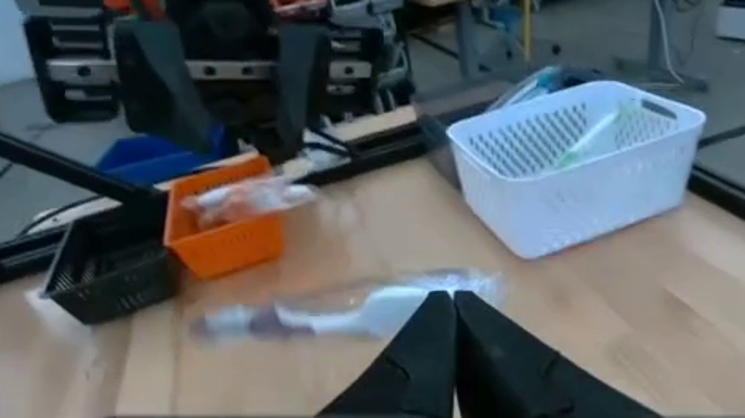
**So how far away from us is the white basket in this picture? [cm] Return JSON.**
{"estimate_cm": 41.4}

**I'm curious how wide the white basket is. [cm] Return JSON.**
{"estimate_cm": 21.0}

